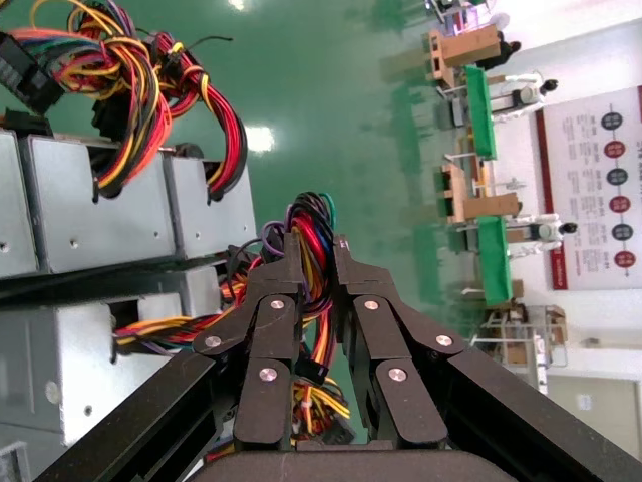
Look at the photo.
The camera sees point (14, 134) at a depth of 180 mm.
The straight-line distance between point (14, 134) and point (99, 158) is 42 mm.
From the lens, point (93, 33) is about 247 mm away.
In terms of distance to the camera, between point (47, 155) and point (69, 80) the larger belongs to point (69, 80).
